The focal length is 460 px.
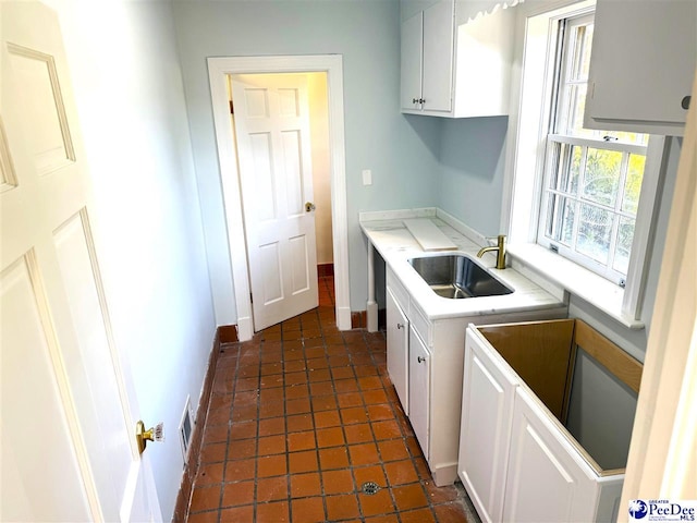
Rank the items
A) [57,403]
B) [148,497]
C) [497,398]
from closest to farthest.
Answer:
1. [57,403]
2. [148,497]
3. [497,398]

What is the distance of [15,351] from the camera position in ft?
2.06

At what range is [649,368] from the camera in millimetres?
600

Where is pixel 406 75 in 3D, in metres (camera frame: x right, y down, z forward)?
(0.38, -1.22, 3.04)

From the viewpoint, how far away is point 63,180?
2.79 feet

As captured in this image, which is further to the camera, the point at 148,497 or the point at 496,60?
the point at 496,60

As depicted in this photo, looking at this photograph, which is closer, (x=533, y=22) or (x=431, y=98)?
(x=533, y=22)

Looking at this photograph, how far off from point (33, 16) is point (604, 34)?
4.06 ft

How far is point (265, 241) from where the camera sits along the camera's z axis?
12.0 feet

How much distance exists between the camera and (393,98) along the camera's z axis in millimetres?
3270

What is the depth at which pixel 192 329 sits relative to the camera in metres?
2.73

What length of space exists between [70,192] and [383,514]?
1.86m

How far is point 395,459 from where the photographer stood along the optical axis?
7.80 feet

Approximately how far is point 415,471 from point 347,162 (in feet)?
6.81

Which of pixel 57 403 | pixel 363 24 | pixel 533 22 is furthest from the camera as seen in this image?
pixel 363 24

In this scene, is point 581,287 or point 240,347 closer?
point 581,287

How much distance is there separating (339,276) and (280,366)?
0.83 m

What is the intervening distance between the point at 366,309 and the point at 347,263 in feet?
1.42

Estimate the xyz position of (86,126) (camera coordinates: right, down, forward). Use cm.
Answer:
(-81, -41, 143)

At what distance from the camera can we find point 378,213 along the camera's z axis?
11.4 ft

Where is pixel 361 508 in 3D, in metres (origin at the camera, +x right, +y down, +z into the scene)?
(0.06, 1.12, 2.11)

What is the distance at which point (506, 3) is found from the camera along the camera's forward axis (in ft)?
6.14

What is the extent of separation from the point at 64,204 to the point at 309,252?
125 inches
